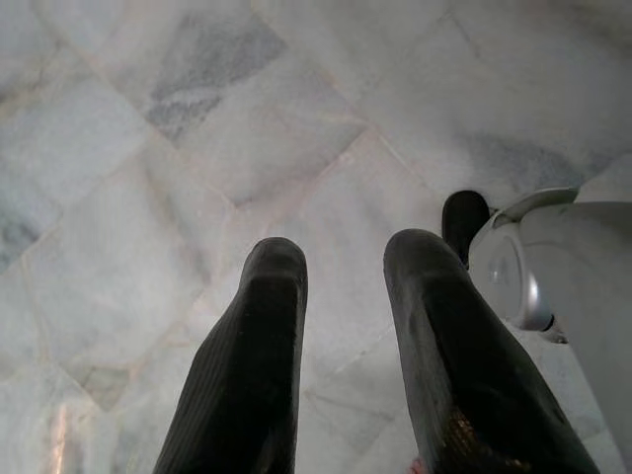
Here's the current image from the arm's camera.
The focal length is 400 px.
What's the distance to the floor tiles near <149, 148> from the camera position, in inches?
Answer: 26.4 inches
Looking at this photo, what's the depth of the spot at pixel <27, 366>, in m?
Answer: 0.751 meters
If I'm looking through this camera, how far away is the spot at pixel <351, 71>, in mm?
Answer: 612 millimeters
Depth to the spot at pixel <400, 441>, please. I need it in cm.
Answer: 65.4 centimeters
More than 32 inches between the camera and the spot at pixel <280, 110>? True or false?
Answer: false
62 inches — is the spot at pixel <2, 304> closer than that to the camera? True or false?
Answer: true
